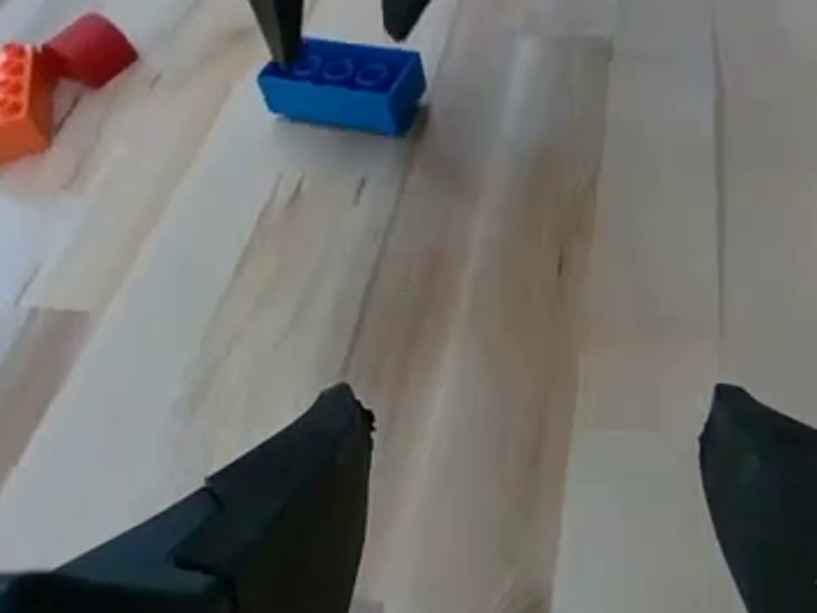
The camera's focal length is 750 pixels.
Which direction, left or right, must x grow across the image so that the red block at 92,44 gets a smaller x than the blue brick at 345,88?

right

Which direction, left or right, in the image should the blue brick at 345,88 be carried to place it onto the red block at 92,44?

left

